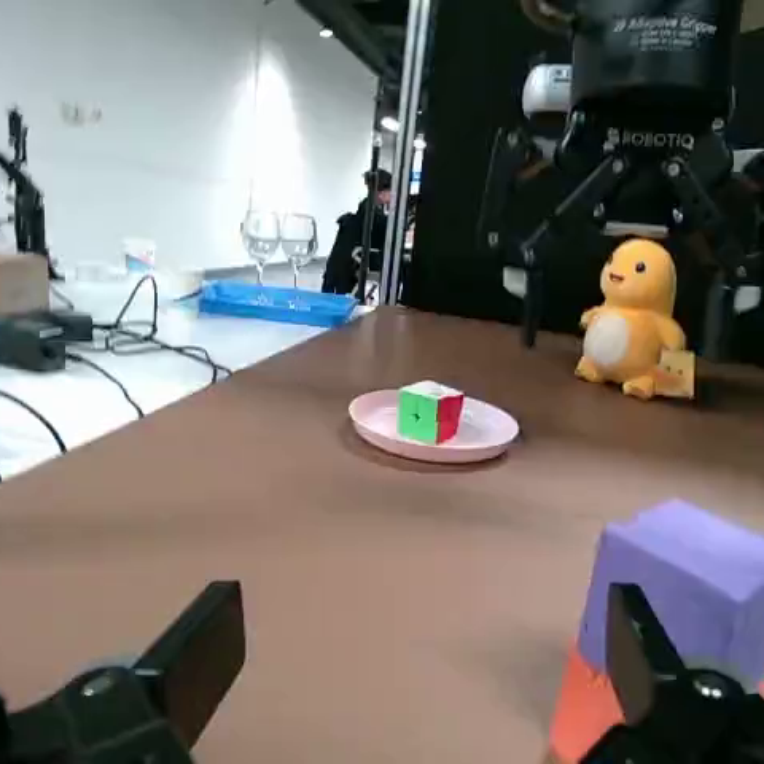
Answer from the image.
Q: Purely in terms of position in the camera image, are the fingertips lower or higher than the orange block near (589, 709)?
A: The fingertips are higher in the camera image.
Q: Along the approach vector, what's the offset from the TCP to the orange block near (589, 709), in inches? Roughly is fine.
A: 4 inches in the pointing direction.
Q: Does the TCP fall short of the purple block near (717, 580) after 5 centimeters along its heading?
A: Yes
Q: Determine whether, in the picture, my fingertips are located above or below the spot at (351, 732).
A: The fingertips appear above the spot at (351, 732) in the picture.
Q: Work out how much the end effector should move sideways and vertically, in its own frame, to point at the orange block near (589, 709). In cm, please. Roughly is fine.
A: The gripper should go 6 centimeters to the right and 10 centimeters down.
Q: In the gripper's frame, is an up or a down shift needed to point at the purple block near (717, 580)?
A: Shift down.
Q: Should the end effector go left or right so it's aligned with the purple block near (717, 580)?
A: Right, as far as I can tell.
